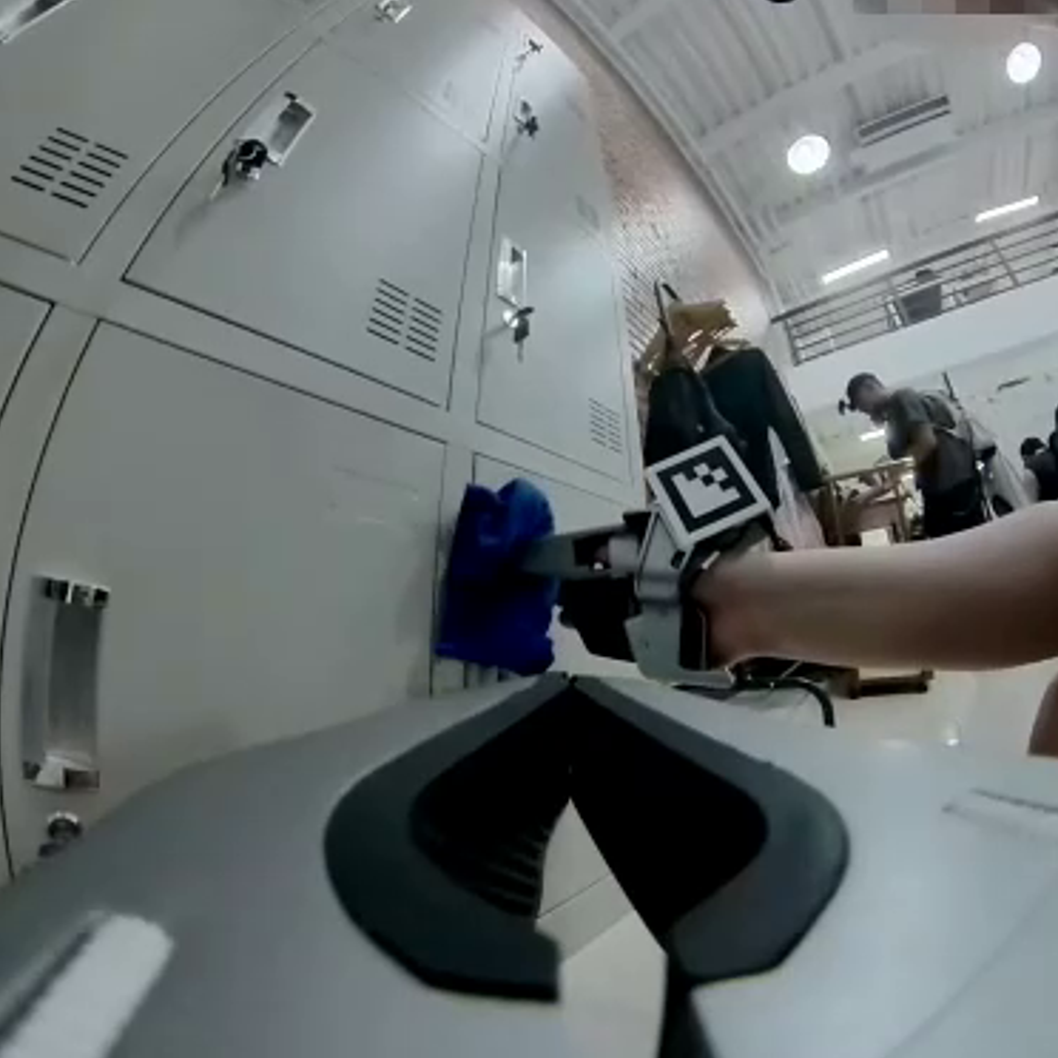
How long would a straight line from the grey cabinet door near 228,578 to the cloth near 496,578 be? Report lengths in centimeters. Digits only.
17.8
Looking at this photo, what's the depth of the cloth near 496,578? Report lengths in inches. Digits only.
12.3
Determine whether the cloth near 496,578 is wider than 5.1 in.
No
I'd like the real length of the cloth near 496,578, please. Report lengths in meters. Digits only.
0.141
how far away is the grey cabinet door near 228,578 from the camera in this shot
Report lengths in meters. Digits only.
0.204
